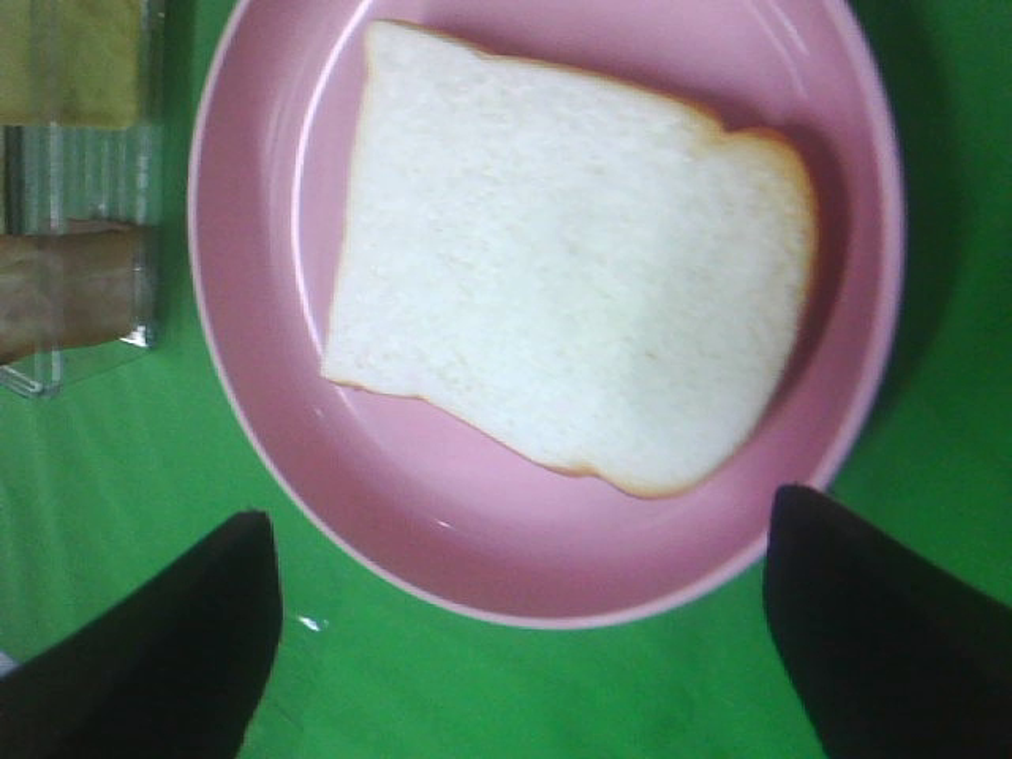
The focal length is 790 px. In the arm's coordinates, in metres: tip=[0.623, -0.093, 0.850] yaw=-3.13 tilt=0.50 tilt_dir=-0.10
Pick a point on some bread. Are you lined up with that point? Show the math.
Bread: at (574, 268)
Going straight down, the gripper lands at: (665, 388)
Offset right in the image ≈ -0.026 m
Offset up in the image ≈ 0.026 m
Image right, in the arm's axes = (cos(yaw), sin(yaw)) = (cos(-3.13), sin(-3.13)) = (-1.000, -0.012)
Image up, in the arm's axes = (-sin(yaw), cos(yaw)) = (0.012, -1.000)
Move = offset right * image right + offset up * image up = -0.026 * (-1.000, -0.012) + 0.026 * (0.012, -1.000) = (0.026, -0.026) m
Target = tip + move = (0.623, -0.093) + (0.026, -0.026) = (0.649, -0.119) m
Distance to move = sqrt(0.026^2 + (-0.026)^2) = 0.037 m
Lined up (within 0.02 m)? 0.037 >= 0.02, so no
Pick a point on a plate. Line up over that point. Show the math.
Plate: at (508, 541)
Going straight down, the gripper lands at: (665, 388)
Offset right in the image ≈ -0.049 m
Offset up in the image ≈ -0.063 m
Image right, in the arm's axes = (cos(yaw), sin(yaw)) = (cos(-3.13), sin(-3.13)) = (-1.000, -0.012)
Image up, in the arm's axes = (-sin(yaw), cos(yaw)) = (0.012, -1.000)
Move = offset right * image right + offset up * image up = -0.049 * (-1.000, -0.012) + (-0.063) * (0.012, -1.000) = (0.048, 0.064) m
Target = tip + move = (0.623, -0.093) + (0.048, 0.064) = (0.671, -0.029) m
Distance to move = sqrt(0.048^2 + 0.064^2) = 0.080 m
Lined up to begin with (within 0.02 m)? 0.080 >= 0.02, so no
